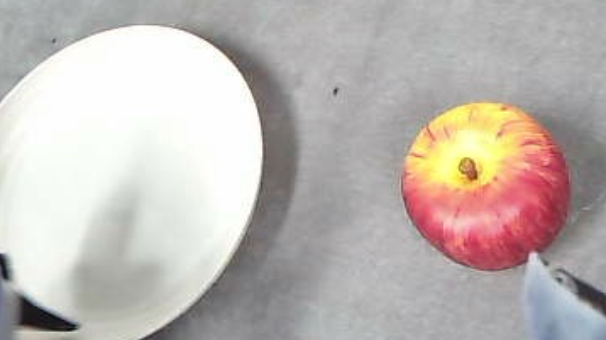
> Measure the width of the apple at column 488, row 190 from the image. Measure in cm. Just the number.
7.2
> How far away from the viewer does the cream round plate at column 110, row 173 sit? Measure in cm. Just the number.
46.6
